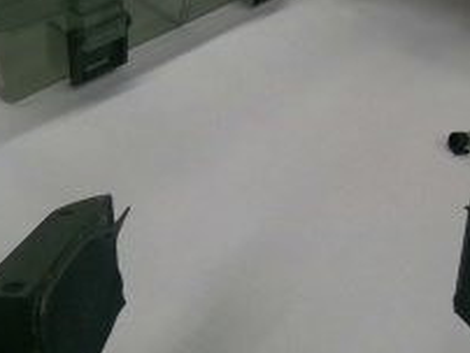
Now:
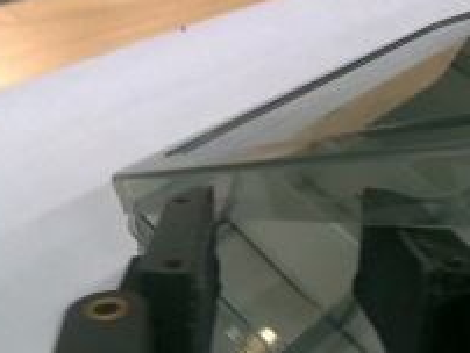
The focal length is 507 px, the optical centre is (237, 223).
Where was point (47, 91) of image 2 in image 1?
out of view
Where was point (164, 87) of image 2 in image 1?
out of view
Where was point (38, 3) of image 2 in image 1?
out of view
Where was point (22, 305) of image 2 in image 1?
out of view
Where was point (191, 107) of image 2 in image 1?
out of view
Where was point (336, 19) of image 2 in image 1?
out of view
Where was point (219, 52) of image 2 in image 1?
out of view
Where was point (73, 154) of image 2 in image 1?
out of view
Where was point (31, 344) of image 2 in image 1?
out of view
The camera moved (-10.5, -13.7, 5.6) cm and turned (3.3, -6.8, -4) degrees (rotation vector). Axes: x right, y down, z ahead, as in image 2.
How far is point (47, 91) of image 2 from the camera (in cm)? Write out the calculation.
In image 1: out of view, so can't triangulate
Depth ≈ 24.7 cm
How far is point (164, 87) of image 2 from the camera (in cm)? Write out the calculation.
In image 1: out of view, so can't triangulate
Depth ≈ 26.6 cm
